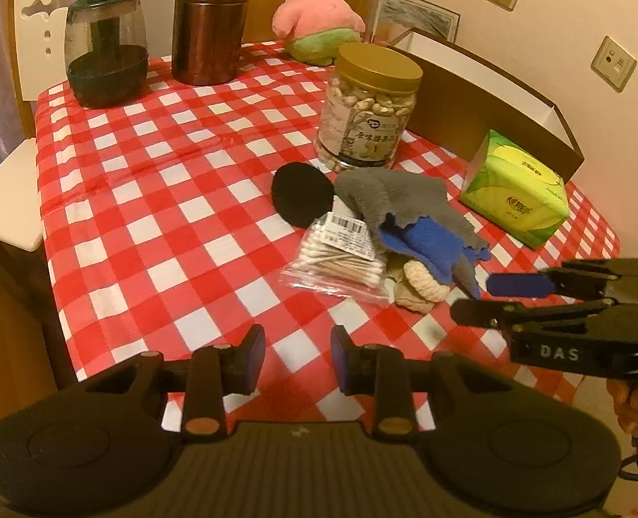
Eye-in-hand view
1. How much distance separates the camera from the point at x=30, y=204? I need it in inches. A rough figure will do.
The range from the camera to the point at x=30, y=204 is 23 in.
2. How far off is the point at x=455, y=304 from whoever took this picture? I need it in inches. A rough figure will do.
In camera coordinates, the point at x=455, y=304 has a depth of 8 in.
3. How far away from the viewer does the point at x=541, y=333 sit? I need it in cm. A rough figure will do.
The point at x=541, y=333 lies at roughly 14 cm from the camera.
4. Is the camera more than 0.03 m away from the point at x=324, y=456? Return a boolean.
true
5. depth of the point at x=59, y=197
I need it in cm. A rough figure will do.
The point at x=59, y=197 sits 26 cm from the camera.
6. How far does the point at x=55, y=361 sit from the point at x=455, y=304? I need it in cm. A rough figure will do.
Going straight from the point at x=455, y=304 to the point at x=55, y=361 covers 120 cm.
